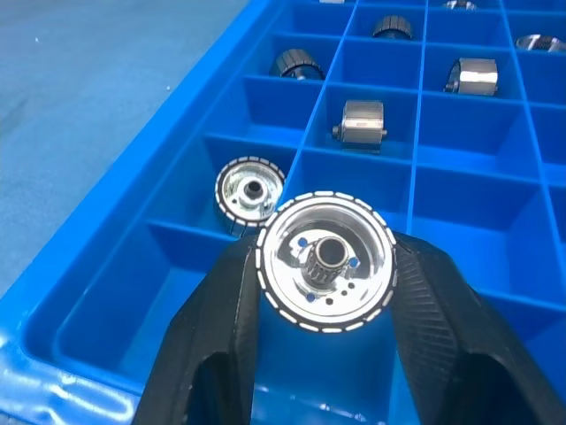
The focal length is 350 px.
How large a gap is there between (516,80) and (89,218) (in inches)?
8.57

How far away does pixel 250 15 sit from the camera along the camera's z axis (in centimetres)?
21.7

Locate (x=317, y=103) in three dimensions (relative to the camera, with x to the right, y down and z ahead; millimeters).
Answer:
(17, -58, 183)

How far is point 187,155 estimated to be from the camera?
0.163 metres

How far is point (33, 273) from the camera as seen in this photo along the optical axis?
10.3 centimetres

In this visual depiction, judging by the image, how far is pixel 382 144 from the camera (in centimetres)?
20.2

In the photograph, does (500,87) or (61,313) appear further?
(500,87)

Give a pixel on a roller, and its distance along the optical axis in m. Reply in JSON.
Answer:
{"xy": [325, 261], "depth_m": 0.089}

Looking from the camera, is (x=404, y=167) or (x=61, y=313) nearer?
(x=61, y=313)

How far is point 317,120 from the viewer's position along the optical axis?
0.184 metres

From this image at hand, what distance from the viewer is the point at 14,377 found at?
86mm

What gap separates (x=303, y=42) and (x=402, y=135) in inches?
3.73

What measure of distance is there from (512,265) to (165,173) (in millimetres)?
154

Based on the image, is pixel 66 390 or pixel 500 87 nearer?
pixel 66 390

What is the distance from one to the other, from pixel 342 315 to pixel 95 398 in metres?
0.064

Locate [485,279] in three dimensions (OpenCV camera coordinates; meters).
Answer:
(0.087, 0.029, 0.150)

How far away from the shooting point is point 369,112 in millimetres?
181

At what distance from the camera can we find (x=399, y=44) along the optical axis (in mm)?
216
